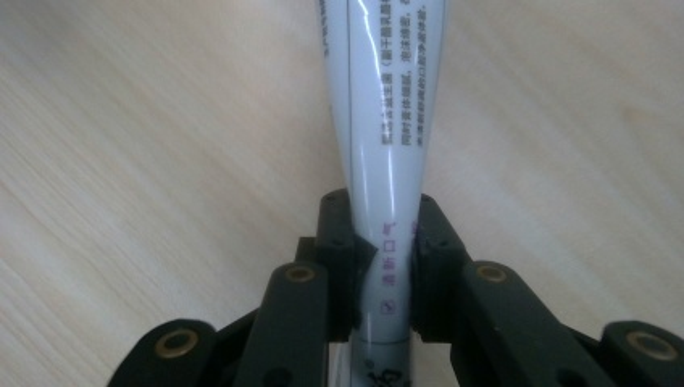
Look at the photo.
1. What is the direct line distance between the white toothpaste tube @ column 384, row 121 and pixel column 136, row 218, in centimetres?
11.1 centimetres.
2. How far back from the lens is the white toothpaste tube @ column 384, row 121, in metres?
0.076 metres.
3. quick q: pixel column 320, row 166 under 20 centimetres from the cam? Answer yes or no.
Yes.
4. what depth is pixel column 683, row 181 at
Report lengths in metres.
0.131 metres.
